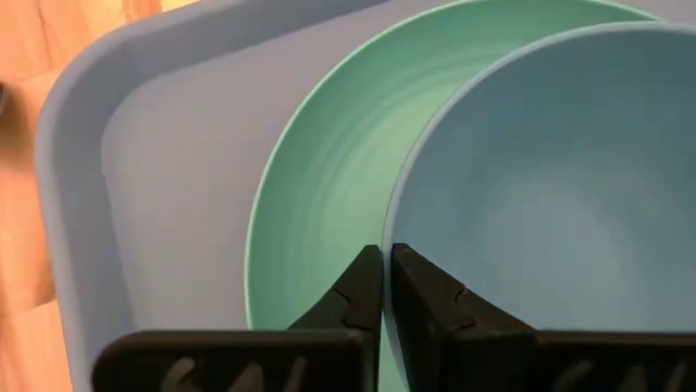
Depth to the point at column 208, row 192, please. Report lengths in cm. 19 centimeters
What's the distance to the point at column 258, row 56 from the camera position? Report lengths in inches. 8 inches
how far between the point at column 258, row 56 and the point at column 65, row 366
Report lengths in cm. 20 centimeters
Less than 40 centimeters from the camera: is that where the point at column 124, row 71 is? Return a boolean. True
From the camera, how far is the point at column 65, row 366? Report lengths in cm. 19 centimeters
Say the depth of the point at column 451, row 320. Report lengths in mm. 62 millimeters
